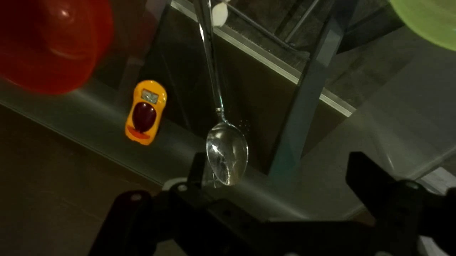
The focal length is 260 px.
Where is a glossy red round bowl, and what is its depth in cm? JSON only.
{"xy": [53, 46], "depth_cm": 23.7}
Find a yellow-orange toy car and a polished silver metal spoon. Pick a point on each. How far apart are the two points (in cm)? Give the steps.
Yellow-orange toy car: at (145, 111), depth ~ 24.8 cm
Polished silver metal spoon: at (217, 97), depth ~ 24.9 cm
Offset in the image plane ~ 7.0 cm
Depth offset = 24.9 - 24.8 = 0.1 cm
Total distance = sqrt(offset in the image plane**2 + depth offset**2) = sqrt(7.0**2 + 0.1**2) = 7.0 cm
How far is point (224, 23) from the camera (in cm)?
20.9
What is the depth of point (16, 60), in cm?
21.7
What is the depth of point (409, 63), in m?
0.199
